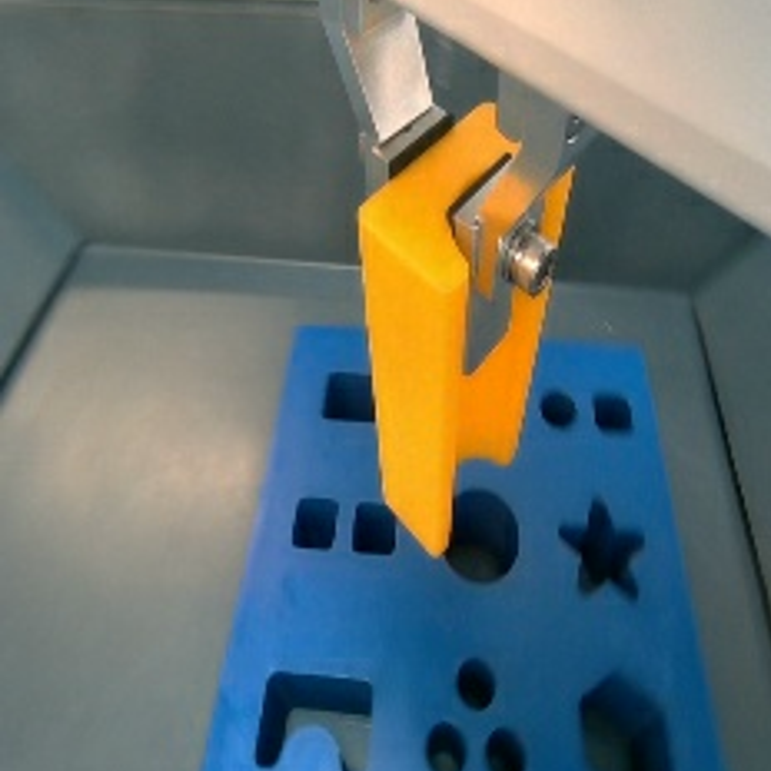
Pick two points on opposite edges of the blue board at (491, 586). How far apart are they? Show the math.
Real span ≈ 22.6 cm
Edge pixels: (244, 586), (686, 586)
Apparent span = 686 - 244 = 442 px
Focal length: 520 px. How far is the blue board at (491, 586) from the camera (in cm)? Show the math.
Distance from the camera = focal length · real span / apparent span = 520 · 22.6 / 442 = 26.6 cm
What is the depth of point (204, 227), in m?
0.45
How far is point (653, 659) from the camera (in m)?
0.25
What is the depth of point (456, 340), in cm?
12.2
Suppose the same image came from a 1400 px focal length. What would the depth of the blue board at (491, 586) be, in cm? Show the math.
Distance from the camera = focal length · real span / apparent span = 1400 · 22.6 / 442 = 71.6 cm
